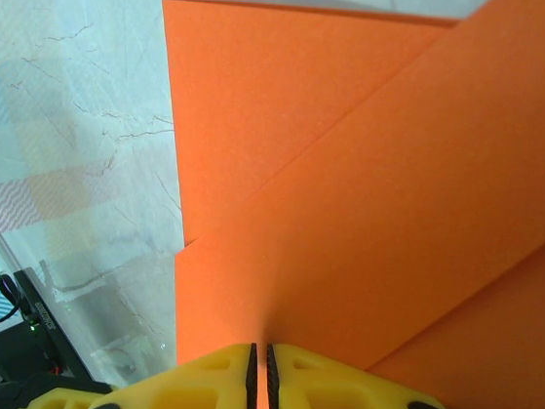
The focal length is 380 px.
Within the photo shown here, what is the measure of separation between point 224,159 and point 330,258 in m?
0.032

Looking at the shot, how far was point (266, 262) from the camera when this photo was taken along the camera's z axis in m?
0.083

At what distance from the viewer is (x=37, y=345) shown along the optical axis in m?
0.355

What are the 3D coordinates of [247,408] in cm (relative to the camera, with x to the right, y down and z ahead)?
(-0.4, 3.6, 6.5)

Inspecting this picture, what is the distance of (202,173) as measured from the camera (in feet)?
0.300

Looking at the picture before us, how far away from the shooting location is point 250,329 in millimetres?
96

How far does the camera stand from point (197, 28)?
0.253 ft

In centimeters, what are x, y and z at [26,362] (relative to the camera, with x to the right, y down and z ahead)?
(-23.5, 15.1, 34.8)

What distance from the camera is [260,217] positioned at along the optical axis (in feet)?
0.264

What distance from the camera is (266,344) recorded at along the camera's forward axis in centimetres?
9.3

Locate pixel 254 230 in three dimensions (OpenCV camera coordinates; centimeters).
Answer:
(-0.4, 0.6, 8.3)

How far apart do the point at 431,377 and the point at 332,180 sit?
0.036 m

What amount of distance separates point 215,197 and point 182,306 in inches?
1.88

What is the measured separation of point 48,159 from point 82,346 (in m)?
0.172

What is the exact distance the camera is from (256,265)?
86mm

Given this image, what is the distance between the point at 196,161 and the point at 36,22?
10.8 centimetres

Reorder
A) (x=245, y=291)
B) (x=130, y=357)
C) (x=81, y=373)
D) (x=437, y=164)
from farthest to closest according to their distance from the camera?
(x=81, y=373), (x=130, y=357), (x=245, y=291), (x=437, y=164)

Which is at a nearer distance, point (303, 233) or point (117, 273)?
point (303, 233)

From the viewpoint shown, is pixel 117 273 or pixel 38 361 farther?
pixel 38 361

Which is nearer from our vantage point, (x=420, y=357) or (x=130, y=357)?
(x=420, y=357)

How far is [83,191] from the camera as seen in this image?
167 mm

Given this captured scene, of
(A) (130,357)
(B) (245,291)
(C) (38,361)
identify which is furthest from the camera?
(C) (38,361)

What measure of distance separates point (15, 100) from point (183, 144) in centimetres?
16.9
